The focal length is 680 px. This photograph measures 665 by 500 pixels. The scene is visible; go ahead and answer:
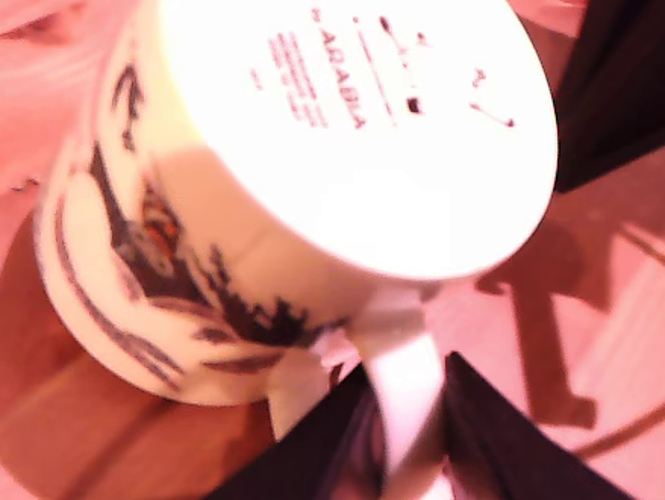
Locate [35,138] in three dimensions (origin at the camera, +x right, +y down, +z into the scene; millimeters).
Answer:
(-76, -29, 184)

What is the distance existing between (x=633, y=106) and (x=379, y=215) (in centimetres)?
10.4

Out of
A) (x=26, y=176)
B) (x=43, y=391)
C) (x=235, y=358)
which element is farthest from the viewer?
(x=26, y=176)

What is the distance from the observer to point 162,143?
0.297ft

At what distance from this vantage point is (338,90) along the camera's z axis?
0.096 metres

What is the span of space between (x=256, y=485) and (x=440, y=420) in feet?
0.123

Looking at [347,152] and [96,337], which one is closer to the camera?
[347,152]

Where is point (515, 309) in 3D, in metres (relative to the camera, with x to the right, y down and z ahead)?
(0.052, 0.017, 0.191)

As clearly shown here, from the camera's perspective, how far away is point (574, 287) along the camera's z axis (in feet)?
0.655

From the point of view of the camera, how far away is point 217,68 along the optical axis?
0.287 ft

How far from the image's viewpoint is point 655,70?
15.9 cm

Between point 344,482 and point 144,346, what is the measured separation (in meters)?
0.049

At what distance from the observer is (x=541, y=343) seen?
0.612ft

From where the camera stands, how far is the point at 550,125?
0.116 metres

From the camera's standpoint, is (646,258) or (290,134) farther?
(646,258)

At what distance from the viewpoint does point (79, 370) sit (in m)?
0.157

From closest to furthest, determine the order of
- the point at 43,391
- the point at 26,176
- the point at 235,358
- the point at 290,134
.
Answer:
the point at 290,134 → the point at 235,358 → the point at 43,391 → the point at 26,176

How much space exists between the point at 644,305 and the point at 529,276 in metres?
0.038

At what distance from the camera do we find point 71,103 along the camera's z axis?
19.2cm

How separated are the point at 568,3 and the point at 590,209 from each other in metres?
0.108

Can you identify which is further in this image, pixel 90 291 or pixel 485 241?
pixel 90 291

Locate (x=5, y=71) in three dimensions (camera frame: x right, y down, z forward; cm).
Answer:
(-8.7, -4.8, 19.2)

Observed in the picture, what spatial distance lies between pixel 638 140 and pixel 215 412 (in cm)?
12.2
